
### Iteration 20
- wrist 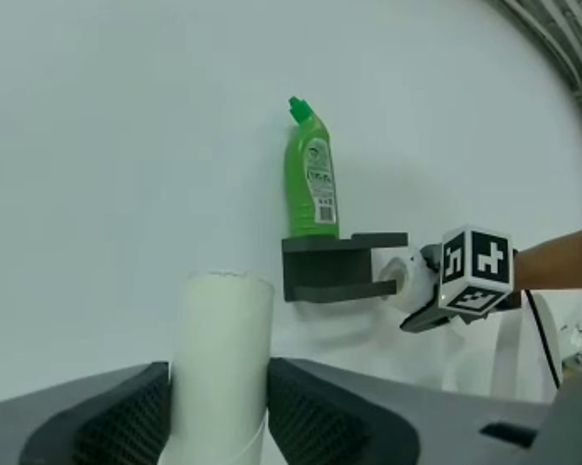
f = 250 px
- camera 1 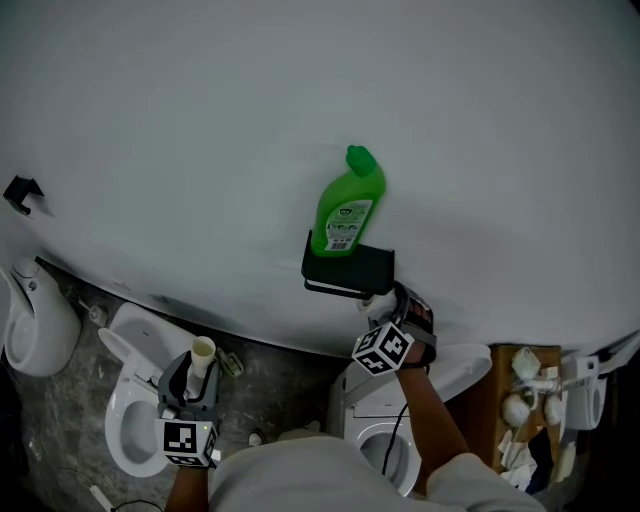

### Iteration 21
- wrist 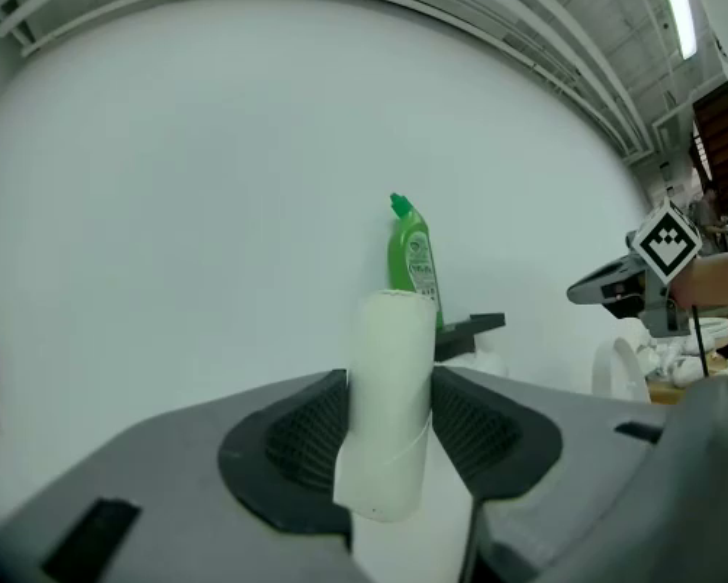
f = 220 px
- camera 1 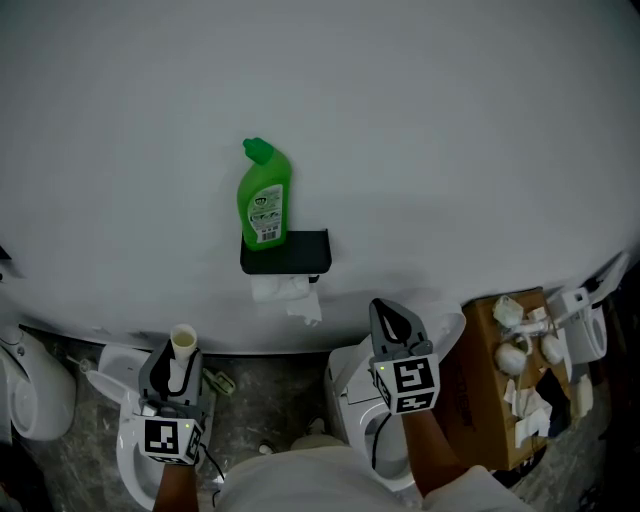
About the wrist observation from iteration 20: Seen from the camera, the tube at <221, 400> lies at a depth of 8.2 cm.
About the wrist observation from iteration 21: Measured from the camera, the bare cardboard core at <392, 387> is 10.7 cm away.
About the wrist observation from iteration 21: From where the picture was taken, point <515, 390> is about 7.4 cm away.
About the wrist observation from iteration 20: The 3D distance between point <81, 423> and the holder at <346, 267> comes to 43.4 cm.
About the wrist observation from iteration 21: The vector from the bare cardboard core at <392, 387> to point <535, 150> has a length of 98.3 cm.
